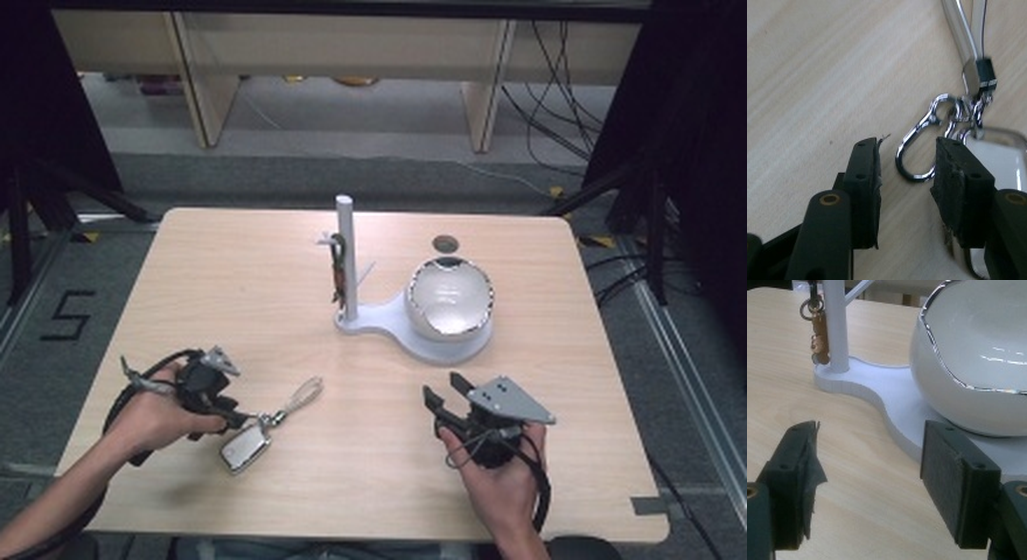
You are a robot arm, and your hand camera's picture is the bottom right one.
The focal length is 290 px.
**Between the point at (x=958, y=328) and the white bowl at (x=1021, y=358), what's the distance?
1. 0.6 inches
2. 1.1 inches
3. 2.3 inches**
3. 2.3 inches

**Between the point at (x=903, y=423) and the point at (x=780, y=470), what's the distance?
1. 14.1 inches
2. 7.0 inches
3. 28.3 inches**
2. 7.0 inches

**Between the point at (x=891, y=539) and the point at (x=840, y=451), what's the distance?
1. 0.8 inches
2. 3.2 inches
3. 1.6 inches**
2. 3.2 inches

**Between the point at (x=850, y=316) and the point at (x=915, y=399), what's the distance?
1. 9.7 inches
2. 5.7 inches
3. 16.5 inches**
1. 9.7 inches

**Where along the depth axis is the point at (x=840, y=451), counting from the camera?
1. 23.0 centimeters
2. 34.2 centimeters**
1. 23.0 centimeters

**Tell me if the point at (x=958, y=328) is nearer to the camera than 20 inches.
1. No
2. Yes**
2. Yes

